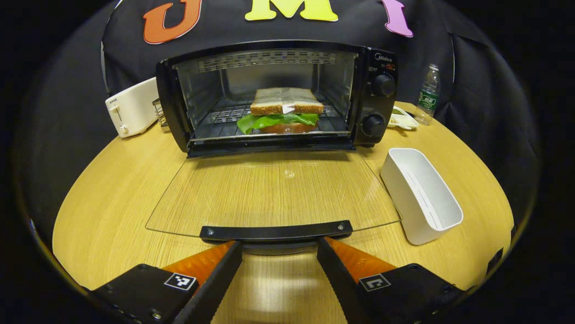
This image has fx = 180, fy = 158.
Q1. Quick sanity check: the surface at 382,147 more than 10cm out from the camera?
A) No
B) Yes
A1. B

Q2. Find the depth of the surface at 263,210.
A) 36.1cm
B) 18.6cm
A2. B

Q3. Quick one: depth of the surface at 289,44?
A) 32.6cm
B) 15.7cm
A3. B

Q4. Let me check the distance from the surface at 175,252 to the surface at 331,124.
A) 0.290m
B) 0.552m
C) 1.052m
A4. A

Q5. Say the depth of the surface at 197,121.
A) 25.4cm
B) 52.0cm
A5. A

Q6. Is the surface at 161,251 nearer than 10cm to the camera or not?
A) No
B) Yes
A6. A

